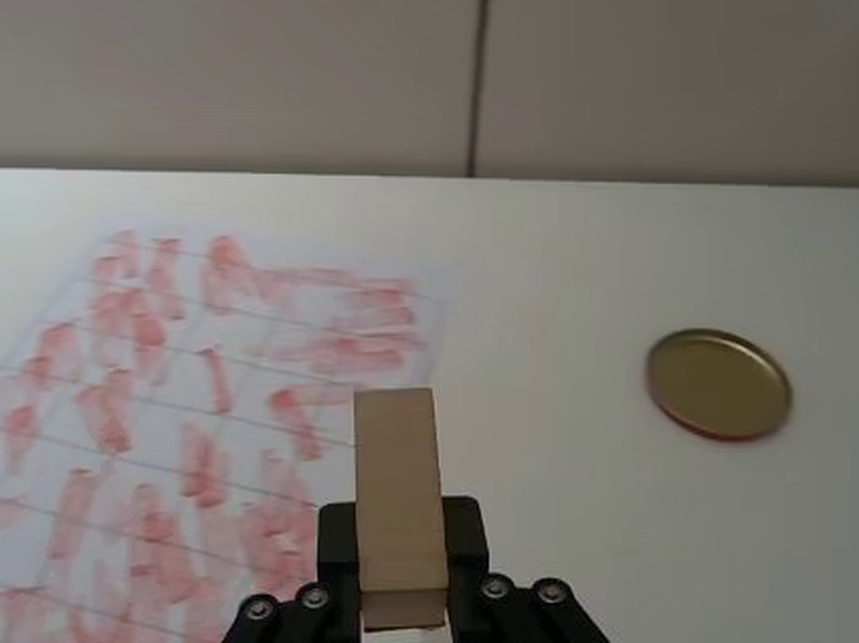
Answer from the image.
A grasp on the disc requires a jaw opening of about 69 mm.
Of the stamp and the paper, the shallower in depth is the stamp.
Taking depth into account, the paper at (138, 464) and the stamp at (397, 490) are 213 mm apart.
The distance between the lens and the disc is 377 mm.
